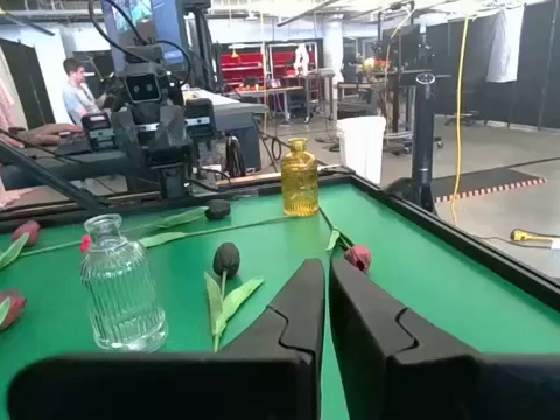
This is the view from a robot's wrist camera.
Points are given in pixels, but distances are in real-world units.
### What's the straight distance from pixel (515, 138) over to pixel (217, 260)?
approx 503.3 cm

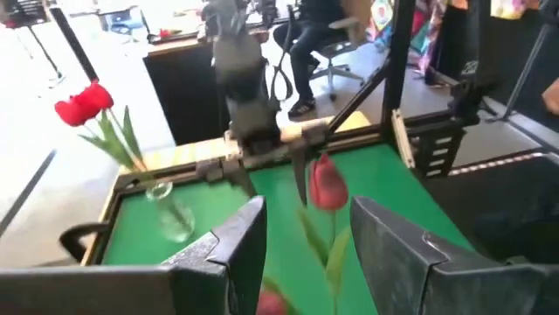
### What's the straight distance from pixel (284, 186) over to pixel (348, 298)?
approx 29.9 cm

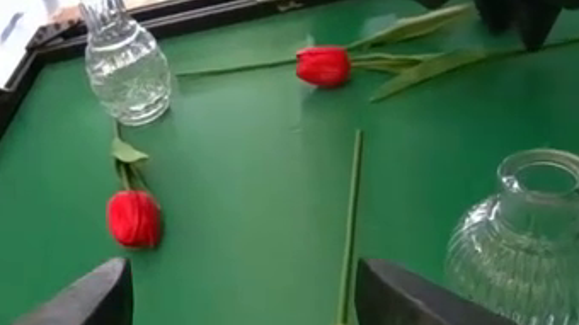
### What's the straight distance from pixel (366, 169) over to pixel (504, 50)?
approx 17.5 cm

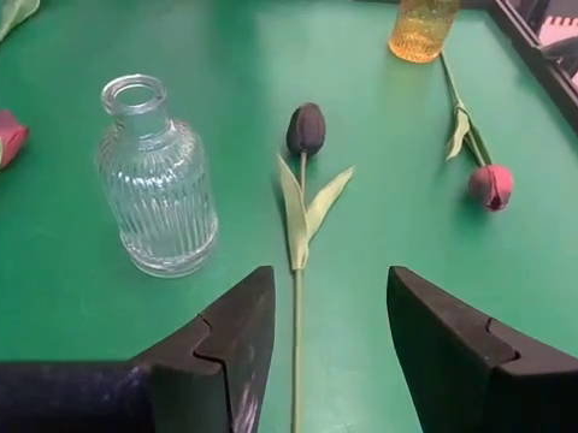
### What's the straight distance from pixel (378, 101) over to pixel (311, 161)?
approx 12.0 cm

